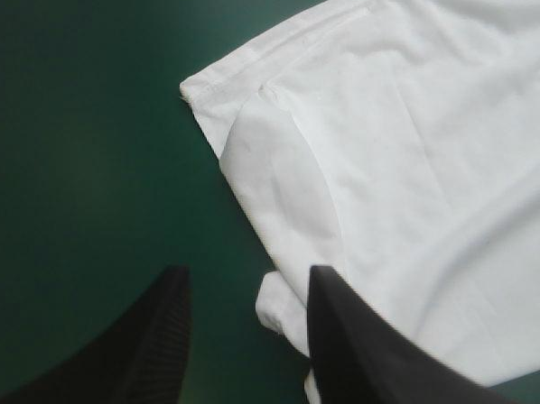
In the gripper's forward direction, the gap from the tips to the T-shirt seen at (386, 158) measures 22.6 centimeters.
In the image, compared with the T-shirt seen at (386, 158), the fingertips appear lower.
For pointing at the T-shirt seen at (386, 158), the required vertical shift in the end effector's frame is down.
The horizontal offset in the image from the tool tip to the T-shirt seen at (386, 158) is 10.7 centimeters to the right.
